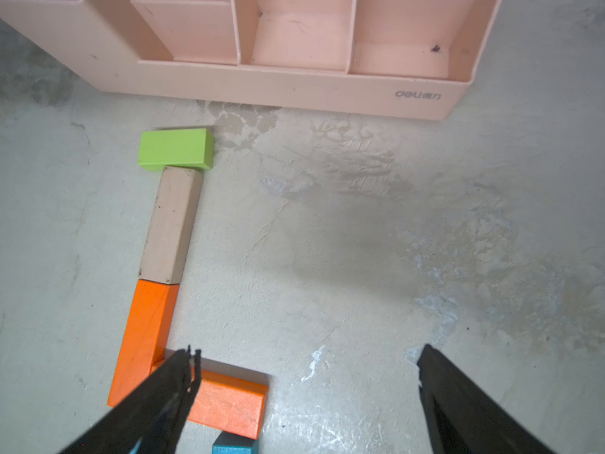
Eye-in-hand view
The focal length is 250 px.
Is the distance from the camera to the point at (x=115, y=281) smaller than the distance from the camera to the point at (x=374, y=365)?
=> no
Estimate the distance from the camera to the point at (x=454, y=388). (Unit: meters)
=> ~0.075 m
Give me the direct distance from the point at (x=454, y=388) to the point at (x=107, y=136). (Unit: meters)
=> ~0.320 m
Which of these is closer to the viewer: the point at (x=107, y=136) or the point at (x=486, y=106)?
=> the point at (x=486, y=106)
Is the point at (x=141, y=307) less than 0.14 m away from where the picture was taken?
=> no
